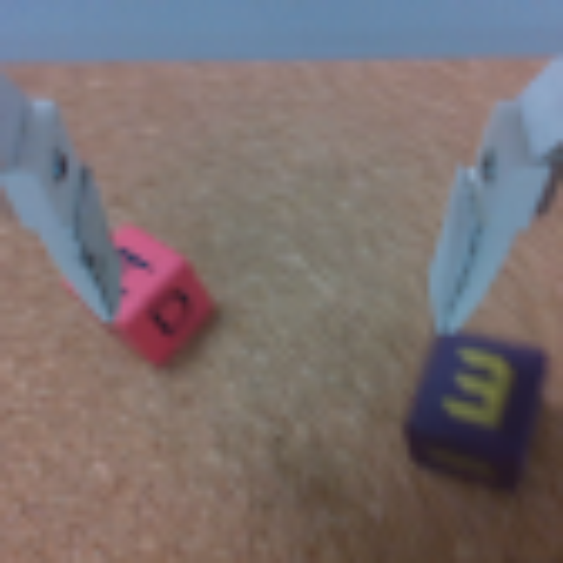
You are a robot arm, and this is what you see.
**Question:** Out of the surface at (258, 278) and the surface at (519, 512), which is closer in? Tell me briefly.
**Answer:** The surface at (519, 512).

**Question:** For this photo, is the surface at (278, 512) or the surface at (258, 284) closer to the camera? Answer in a sentence.
**Answer:** It looks like the surface at (278, 512) is nearer.

**Question:** What is the distance between the camera and the surface at (318, 378), in millimeters? Answer in a sentence.
**Answer:** The surface at (318, 378) sits about 260 mm away.

**Question:** The surface at (539, 358) is it farther from camera than the surface at (103, 130)? Return a boolean.
**Answer:** false

**Question:** Checking: how far is the surface at (539, 358) from the surface at (258, 278), in millimeters? Answer in a sentence.
**Answer:** My estimate is 122 mm.

